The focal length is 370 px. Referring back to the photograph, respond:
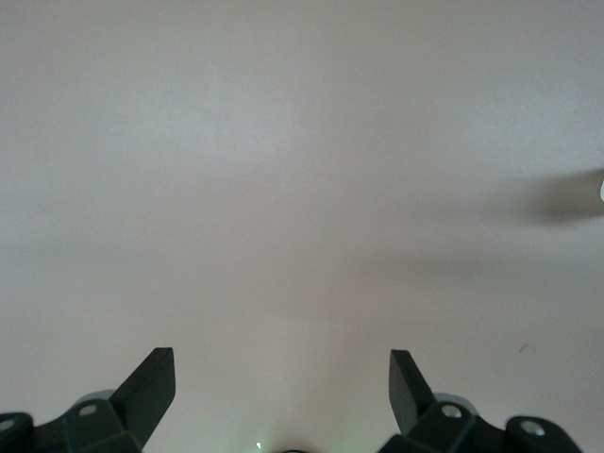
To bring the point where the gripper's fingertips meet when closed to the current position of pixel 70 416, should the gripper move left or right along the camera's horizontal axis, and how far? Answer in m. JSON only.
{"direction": "left", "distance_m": 0.054}

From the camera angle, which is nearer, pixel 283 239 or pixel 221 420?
pixel 283 239

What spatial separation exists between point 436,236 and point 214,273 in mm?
386

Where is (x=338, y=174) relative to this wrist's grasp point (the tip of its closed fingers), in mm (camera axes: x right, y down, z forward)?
(65, -154, 434)

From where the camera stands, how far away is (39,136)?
63.0 centimetres

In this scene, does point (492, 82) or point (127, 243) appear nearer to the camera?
point (492, 82)

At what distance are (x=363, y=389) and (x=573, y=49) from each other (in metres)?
0.642

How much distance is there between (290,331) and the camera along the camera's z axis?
65.9 centimetres

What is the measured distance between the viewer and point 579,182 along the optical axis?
1.869 feet

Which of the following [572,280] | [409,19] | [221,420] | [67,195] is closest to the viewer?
[409,19]

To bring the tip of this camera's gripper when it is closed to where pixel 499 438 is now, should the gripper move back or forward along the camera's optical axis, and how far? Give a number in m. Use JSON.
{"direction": "back", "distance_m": 0.065}

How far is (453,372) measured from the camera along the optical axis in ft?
2.123

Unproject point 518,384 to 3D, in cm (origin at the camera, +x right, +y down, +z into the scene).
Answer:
(37.8, 27.2, 64.1)

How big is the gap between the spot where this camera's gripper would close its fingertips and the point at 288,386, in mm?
565

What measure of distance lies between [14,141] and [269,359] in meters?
0.594

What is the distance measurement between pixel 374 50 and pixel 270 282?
0.413 meters

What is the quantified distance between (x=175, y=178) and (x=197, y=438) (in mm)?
511

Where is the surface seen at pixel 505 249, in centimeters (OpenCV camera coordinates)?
(33.0, 3.1, 59.9)

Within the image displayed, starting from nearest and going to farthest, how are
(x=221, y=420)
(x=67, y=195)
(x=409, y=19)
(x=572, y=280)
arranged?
(x=409, y=19)
(x=572, y=280)
(x=67, y=195)
(x=221, y=420)

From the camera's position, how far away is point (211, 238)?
0.638 metres

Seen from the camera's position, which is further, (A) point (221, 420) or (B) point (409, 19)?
(A) point (221, 420)

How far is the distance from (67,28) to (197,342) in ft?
1.889

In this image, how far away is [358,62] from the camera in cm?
56.4

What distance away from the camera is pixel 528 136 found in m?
0.563

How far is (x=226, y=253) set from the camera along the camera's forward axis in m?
0.641

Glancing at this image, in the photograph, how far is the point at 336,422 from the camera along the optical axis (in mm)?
686

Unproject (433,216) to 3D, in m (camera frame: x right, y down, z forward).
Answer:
(0.211, -0.023, 0.599)
